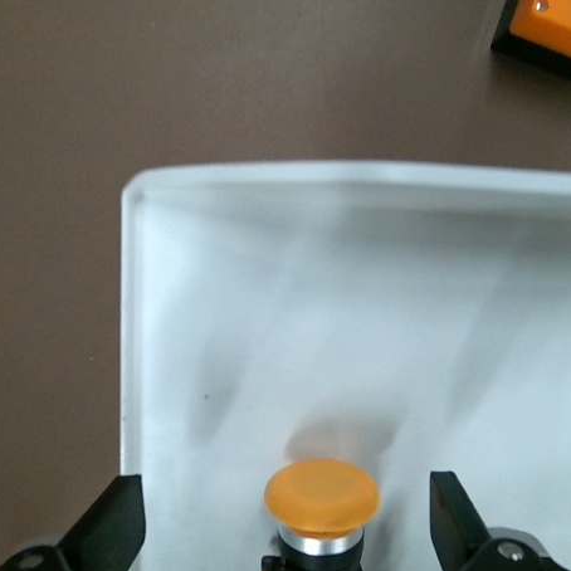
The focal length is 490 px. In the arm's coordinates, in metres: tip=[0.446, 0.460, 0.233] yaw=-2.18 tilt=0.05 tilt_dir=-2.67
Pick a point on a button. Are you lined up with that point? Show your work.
Button: at (318, 501)
Going straight down, the gripper lands at: (286, 480)
Gap right in the picture ≈ 0.011 m
Gap up in the picture ≈ -0.002 m
Picture right, in the arm's axes = (cos(yaw), sin(yaw)) = (cos(-2.18), sin(-2.18)) = (-0.572, -0.820)
Picture up, in the arm's axes = (-sin(yaw), cos(yaw)) = (0.820, -0.572)
Move = gap right × picture right + gap up × picture up = 0.011 × (-0.572, -0.820) + (-0.002) × (0.820, -0.572) = (-0.008, -0.008) m
Target = tip + move = (0.446, 0.460) + (-0.008, -0.008) = (0.438, 0.452) m
Length of the move = √((-0.008)² + (-0.008)²) = 0.011 m
Lined up (within 0.02 m)? 0.011 < 0.02, so yes
